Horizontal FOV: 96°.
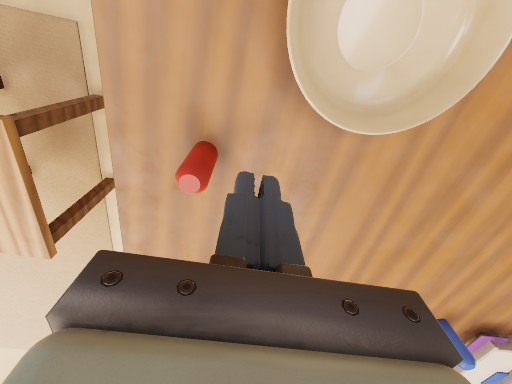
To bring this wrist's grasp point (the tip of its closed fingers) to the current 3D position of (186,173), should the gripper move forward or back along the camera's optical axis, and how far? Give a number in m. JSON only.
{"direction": "forward", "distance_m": 0.059}

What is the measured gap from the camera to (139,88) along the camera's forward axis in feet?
0.81

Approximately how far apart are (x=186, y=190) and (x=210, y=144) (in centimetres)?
7.7

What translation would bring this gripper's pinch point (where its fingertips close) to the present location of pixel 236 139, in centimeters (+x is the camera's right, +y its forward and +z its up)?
(-2.2, 12.2, 6.2)

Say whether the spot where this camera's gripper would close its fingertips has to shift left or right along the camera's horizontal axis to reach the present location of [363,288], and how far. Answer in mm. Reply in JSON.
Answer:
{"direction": "right", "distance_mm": 33}

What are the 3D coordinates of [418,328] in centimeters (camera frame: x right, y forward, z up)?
(4.2, 6.1, -3.6)

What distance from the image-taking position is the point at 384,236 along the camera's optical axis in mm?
353

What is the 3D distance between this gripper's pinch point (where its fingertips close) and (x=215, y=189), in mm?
165

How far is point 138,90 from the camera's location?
0.25 m

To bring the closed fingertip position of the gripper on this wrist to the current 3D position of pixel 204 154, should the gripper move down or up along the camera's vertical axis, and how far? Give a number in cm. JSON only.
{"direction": "up", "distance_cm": 4.0}

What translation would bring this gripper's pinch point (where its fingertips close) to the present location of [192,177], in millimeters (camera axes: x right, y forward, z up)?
(-57, 60, 13)

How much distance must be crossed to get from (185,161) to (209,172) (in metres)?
0.03

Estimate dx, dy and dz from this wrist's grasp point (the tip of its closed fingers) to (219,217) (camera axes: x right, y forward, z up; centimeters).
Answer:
(-5.1, 18.0, -3.6)

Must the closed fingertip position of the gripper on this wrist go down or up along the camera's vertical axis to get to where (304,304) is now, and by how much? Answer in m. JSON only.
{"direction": "down", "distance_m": 0.029}

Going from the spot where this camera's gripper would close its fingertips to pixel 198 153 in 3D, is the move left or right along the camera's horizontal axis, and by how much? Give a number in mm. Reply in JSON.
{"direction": "left", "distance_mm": 59}

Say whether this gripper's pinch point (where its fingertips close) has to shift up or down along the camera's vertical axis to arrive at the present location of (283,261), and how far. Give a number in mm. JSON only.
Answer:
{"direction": "down", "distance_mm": 25}

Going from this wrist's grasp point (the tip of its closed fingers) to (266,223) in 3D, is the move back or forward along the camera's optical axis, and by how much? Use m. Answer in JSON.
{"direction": "back", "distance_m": 0.050}

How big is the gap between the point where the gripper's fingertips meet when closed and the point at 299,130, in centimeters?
14.6

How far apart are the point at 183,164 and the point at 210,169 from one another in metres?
0.03

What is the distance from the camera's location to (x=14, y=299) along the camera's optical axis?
5.194ft
